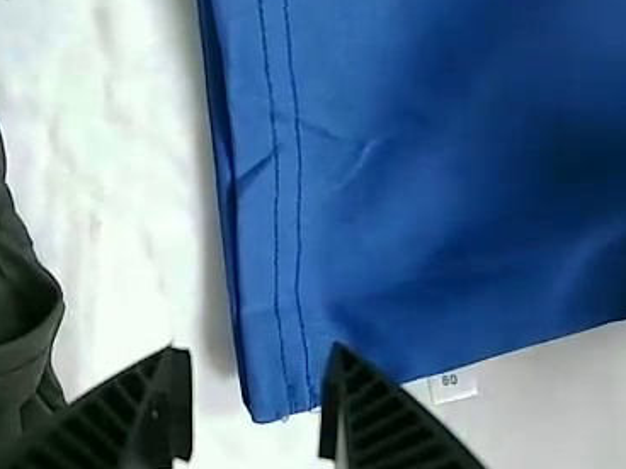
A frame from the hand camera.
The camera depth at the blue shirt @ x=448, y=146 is 23 cm.
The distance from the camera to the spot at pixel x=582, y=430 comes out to 27 cm.
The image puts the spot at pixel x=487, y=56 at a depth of 23 cm.
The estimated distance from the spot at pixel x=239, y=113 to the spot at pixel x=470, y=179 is 7 cm.
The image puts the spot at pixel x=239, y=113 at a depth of 22 cm.
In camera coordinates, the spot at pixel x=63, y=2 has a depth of 21 cm.
